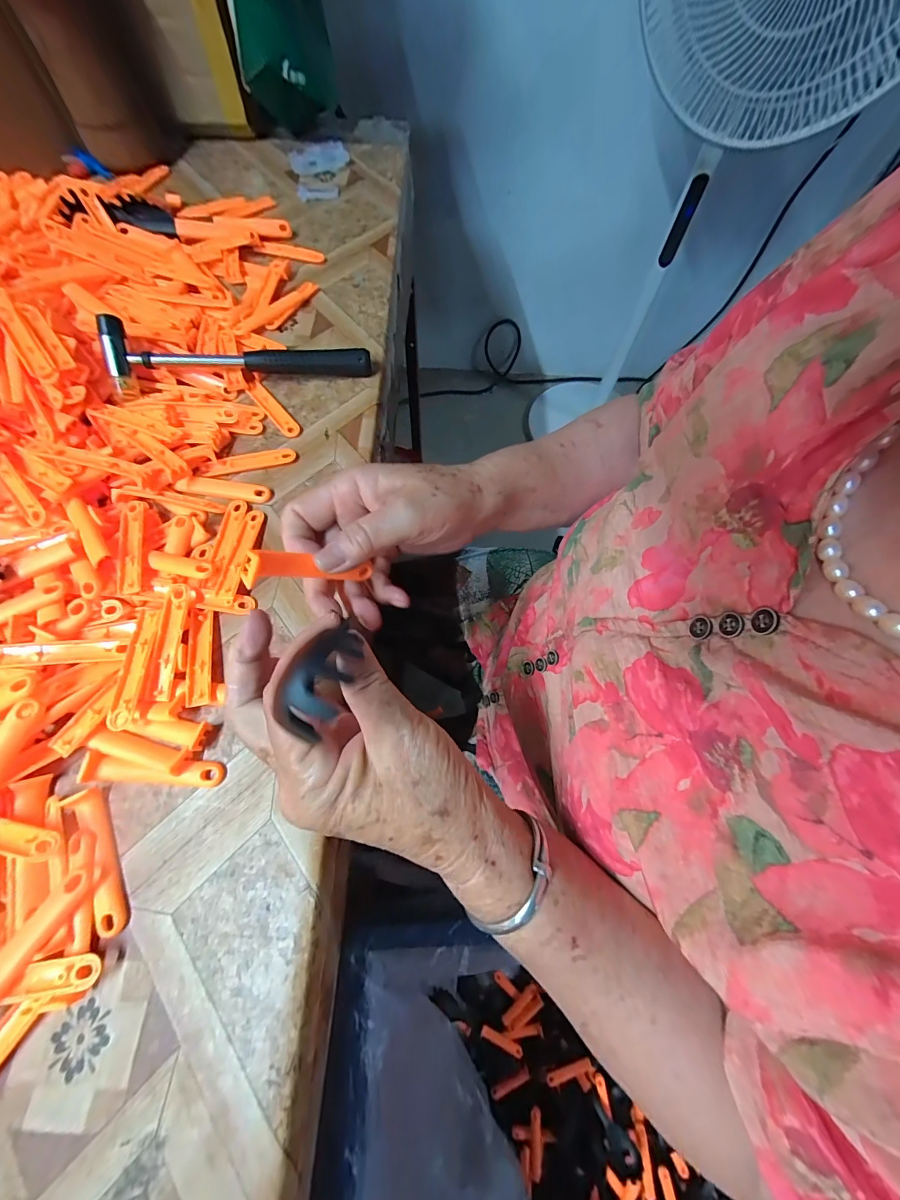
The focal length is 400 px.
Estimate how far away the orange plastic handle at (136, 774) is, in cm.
23.9
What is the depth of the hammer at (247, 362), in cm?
35.0
